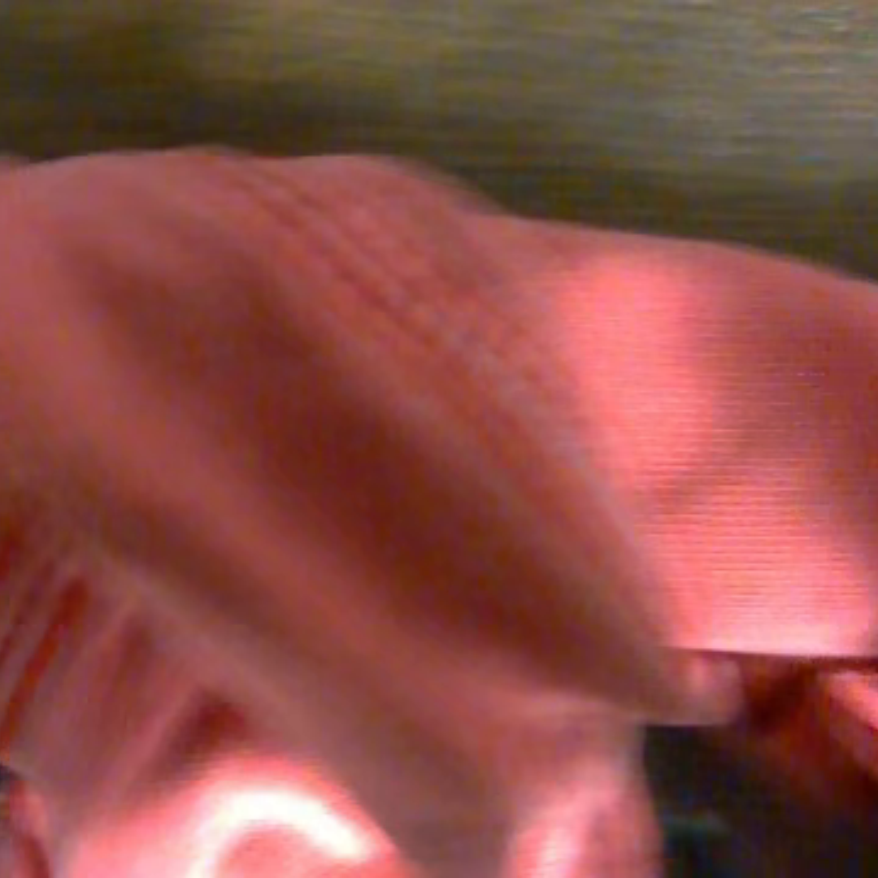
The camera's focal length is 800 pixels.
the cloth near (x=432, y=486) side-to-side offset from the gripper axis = Right 0.5 in
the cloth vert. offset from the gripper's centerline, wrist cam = Up 1.4 in
